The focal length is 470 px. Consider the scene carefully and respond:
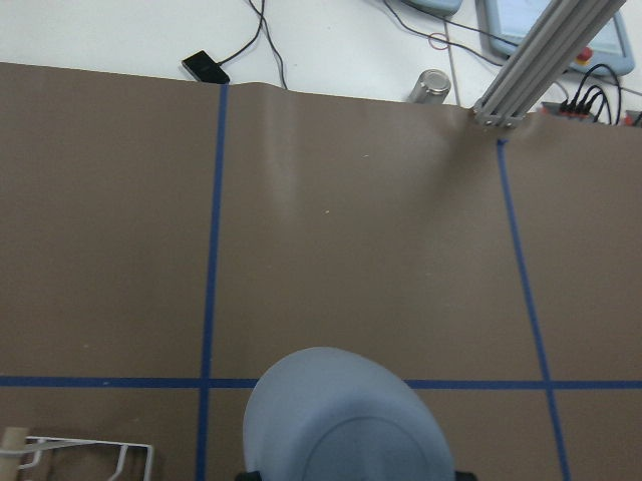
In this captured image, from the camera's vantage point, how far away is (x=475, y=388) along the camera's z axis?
0.554 meters

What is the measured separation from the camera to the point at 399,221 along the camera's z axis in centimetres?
61.9

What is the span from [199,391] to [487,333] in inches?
13.83

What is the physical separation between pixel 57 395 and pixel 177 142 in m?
0.324

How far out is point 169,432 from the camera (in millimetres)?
479

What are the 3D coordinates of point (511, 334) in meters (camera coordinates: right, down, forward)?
(0.240, 0.116, 0.589)

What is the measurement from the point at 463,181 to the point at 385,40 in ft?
1.242

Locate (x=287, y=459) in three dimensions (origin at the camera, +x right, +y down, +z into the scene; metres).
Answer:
(-0.012, 0.075, 0.161)

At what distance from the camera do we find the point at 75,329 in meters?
0.499

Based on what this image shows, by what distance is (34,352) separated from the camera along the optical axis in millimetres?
484

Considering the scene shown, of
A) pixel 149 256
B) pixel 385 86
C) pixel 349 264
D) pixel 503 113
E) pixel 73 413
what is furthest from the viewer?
pixel 385 86

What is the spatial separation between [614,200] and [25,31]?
3.118 ft

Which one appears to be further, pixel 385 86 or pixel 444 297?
pixel 385 86

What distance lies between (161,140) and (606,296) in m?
0.631

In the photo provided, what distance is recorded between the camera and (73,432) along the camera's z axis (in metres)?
0.464

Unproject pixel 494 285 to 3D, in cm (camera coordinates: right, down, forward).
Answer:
(22.6, 5.6, 60.9)

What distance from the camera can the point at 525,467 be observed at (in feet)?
1.739

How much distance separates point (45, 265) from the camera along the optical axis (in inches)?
20.38

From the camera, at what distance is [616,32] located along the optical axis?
3.267 feet

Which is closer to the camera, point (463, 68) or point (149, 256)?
point (149, 256)

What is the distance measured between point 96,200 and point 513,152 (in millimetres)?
580

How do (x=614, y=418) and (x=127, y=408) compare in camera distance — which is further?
(x=614, y=418)

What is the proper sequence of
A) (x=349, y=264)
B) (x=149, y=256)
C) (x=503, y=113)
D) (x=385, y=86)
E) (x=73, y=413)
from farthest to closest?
1. (x=385, y=86)
2. (x=503, y=113)
3. (x=349, y=264)
4. (x=149, y=256)
5. (x=73, y=413)
